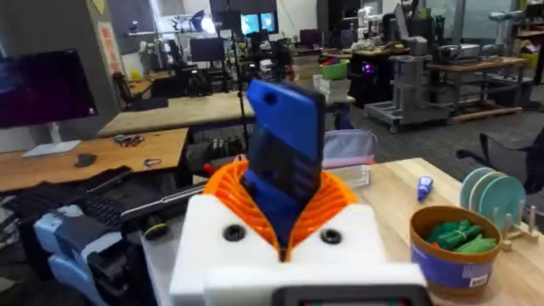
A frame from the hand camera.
The surface at (492,59) is at a depth of 3.8 metres.
Along the camera's viewing axis, the surface at (200,26) is 5.5 metres out.
From the lens, the surface at (414,120) is about 3.6 metres away.
The surface at (202,99) lies at roughly 2.9 metres from the camera.
Seen from the camera, the surface at (56,48) lies at a depth of 2.7 metres.
The surface at (56,48) and the surface at (525,82) are 5.2 metres apart.
The Euclidean distance from the surface at (202,99) to the surface at (200,26) measures 3.2 metres.
